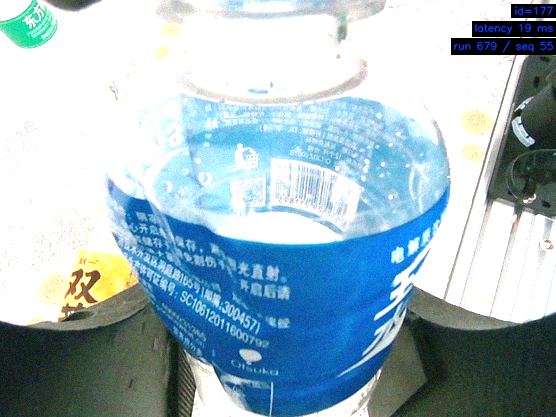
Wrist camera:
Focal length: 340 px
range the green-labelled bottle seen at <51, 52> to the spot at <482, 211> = 44 cm
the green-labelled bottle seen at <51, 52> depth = 28 cm
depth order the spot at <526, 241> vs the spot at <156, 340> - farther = the spot at <526, 241>
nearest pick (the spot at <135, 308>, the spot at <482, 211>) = the spot at <135, 308>
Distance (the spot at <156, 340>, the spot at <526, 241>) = 39 cm
